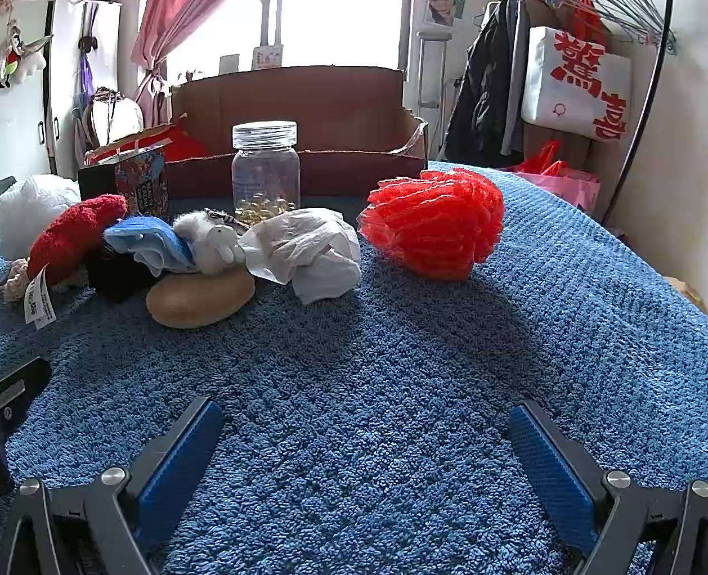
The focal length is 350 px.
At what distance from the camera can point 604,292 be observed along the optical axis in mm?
184

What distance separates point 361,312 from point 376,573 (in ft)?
0.364

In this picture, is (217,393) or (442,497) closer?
(442,497)

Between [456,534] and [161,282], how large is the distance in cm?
16.3

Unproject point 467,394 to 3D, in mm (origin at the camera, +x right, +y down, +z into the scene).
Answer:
(41, 38, 116)

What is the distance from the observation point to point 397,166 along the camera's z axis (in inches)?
11.14

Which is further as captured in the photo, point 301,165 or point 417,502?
point 301,165

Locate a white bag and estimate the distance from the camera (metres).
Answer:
(574, 80), 0.724 metres

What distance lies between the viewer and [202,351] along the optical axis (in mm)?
131

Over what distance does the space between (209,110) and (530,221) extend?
50.0 cm

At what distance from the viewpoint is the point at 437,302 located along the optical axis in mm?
168

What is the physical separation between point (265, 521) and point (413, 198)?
0.154m

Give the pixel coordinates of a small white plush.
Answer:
(213,244)

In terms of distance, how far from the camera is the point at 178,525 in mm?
67

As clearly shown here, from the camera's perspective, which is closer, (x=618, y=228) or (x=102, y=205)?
(x=102, y=205)

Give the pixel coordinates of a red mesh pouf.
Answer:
(433, 220)

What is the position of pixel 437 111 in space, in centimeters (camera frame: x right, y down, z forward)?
(44.9, -97.0, 169.8)

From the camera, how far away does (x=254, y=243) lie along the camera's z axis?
167 mm

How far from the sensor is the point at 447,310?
16.2 cm

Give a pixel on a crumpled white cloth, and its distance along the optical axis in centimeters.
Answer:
[310, 250], 15.1 centimeters

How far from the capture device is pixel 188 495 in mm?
73
